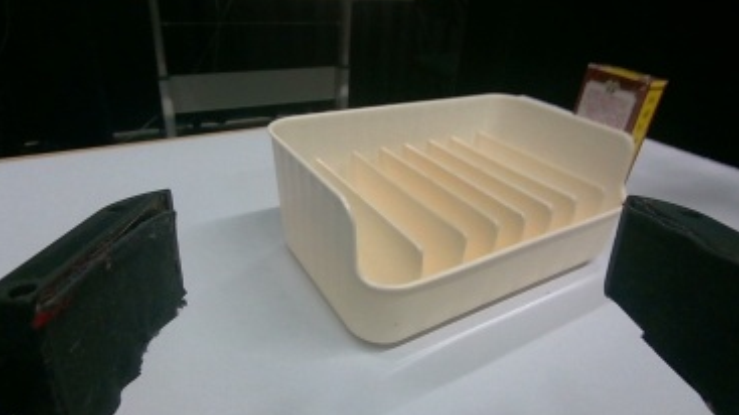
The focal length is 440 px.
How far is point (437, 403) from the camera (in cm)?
21.8
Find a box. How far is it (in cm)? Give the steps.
Position in the image: (621, 97)
Endpoints: (581, 93), (650, 120)
Size in the image = √((650 - 581)² + (120 - 93)²) = 74 px
Actual size ≈ 6.1 cm
Depth = focal length · actual size / size in the image = 440 · 6.1 / 74 = 36.3 cm
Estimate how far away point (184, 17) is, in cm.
173.6
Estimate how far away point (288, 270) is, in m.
0.30
